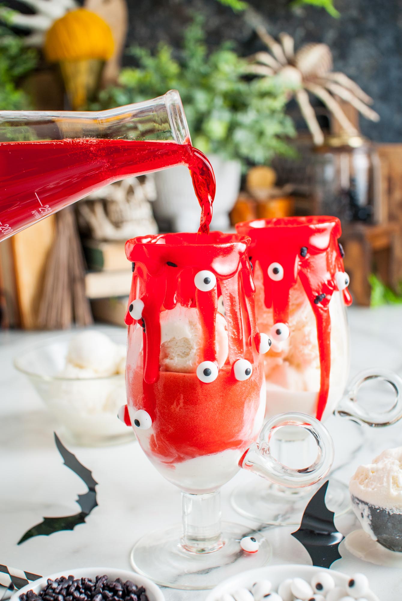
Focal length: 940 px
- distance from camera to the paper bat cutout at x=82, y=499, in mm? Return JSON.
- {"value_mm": 547}
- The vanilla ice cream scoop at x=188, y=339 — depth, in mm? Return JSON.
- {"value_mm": 454}
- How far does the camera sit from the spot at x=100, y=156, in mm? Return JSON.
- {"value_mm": 484}
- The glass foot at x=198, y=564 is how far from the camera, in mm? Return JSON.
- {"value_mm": 489}
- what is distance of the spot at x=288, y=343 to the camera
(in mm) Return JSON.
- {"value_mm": 517}
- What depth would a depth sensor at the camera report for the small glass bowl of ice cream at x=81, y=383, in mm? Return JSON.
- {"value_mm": 613}
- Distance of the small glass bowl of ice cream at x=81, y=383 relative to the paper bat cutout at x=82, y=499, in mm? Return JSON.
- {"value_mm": 91}
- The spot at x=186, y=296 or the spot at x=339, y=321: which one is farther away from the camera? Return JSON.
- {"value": "spot at x=339, y=321"}
